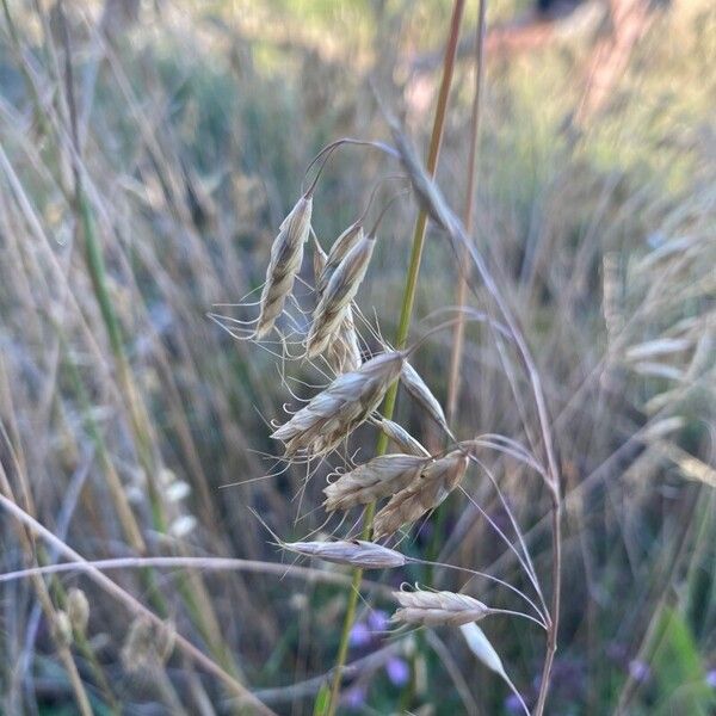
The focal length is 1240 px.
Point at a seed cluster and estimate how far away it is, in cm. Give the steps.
Location: (356, 408)
Opposite edges: (298, 201), (427, 623)
Size in pixels = sqrt((427 - 298)**2 + (623 - 201)**2) = 441 px
Physical size ~ 6.4 cm
Depth = focal length * physical size / size in pixels = 1240 * 6.4 / 441 = 18.0 cm
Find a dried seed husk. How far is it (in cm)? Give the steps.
Location: (284, 264)
Opposite edges: (259, 338), (306, 196)
Size in pixels = sqrt((306 - 259)**2 + (338 - 196)**2) = 150 px
Physical size ~ 2.2 cm
Depth = focal length * physical size / size in pixels = 1240 * 2.2 / 150 = 18.2 cm
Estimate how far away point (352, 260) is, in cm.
18.0
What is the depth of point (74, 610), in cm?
24.2
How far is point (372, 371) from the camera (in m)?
0.174
